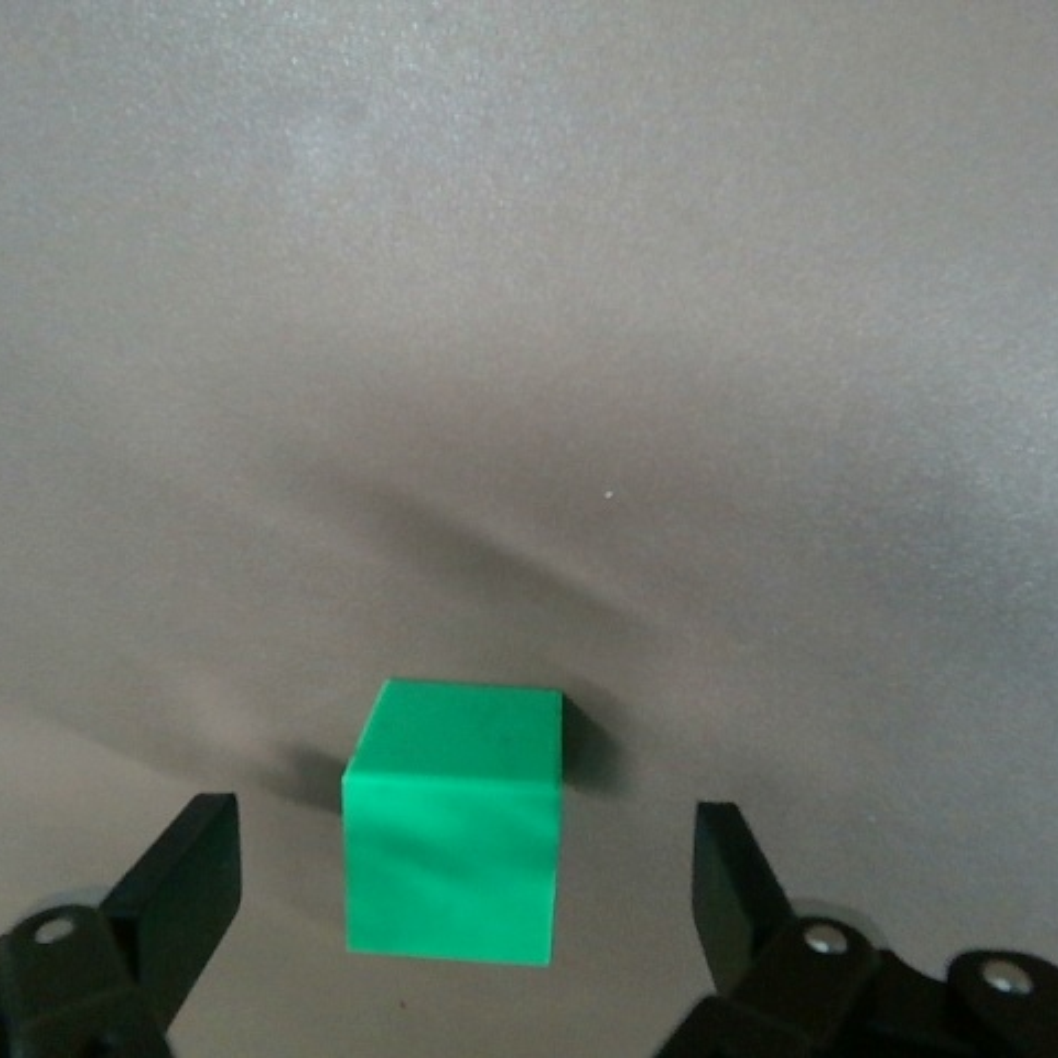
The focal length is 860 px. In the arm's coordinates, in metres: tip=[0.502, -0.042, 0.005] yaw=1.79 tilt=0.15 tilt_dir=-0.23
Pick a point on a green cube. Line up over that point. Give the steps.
Green cube: pixel (455, 847)
Where the gripper would land: (466, 861)
Error right in the image: about 0.003 m
Error up in the image: about 0.022 m
Image right, in the arm's axes = (cos(yaw), sin(yaw)) = (cos(1.79), sin(1.79)) = (-0.217, 0.976)
Image up, in the arm's axes = (-sin(yaw), cos(yaw)) = (-0.976, -0.217)
Move = error right * image right + error up * image up = 0.003 * (-0.217, 0.976) + 0.022 * (-0.976, -0.217) = (-0.022, -0.002) m
Target = tip + move = (0.502, -0.042) + (-0.022, -0.002) = (0.480, -0.044) m
Distance to move = sqrt((-0.022)^2 + (-0.002)^2) = 0.022 m
Lined up already (within 0.02 m)? 0.022 >= 0.02, so no
